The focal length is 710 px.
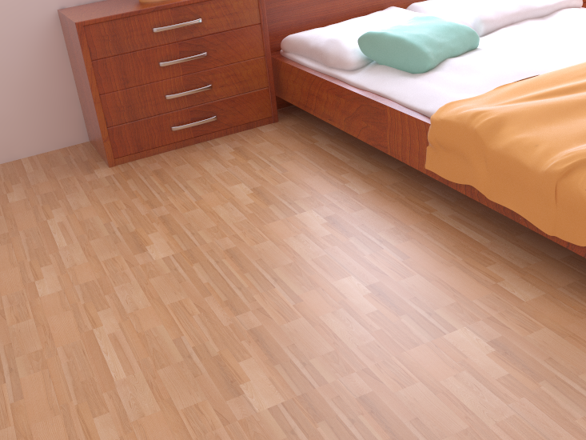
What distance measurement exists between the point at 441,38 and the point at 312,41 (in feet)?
1.88

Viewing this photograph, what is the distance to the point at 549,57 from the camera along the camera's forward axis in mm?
2685

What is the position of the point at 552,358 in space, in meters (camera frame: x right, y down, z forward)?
(0.60, 0.32, 1.67)

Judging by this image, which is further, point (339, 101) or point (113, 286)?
point (339, 101)

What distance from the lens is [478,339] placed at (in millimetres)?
1750

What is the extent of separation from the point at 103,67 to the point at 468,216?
1.56 metres

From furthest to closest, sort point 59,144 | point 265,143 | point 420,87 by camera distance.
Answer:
1. point 59,144
2. point 265,143
3. point 420,87

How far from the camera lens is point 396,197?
2481 millimetres

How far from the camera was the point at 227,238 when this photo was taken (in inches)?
92.1

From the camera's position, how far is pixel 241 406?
162 centimetres

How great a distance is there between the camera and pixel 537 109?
6.98ft

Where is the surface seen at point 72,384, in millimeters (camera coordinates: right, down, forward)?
(-548, 408, 1743)

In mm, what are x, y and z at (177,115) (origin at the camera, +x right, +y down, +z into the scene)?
(-506, -455, 3066)

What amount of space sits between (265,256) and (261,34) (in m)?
1.29

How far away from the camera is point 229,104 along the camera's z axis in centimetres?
316

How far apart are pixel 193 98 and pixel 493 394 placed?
1955 mm

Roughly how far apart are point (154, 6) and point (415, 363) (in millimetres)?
1867

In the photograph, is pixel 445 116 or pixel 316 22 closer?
pixel 445 116

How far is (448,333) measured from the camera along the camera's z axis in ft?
5.85

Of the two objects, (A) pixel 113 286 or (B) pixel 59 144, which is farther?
(B) pixel 59 144

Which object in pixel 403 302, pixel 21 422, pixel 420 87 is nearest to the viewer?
pixel 21 422

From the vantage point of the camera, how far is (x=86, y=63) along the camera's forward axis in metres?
2.80

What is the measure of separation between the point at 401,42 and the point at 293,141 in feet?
2.10
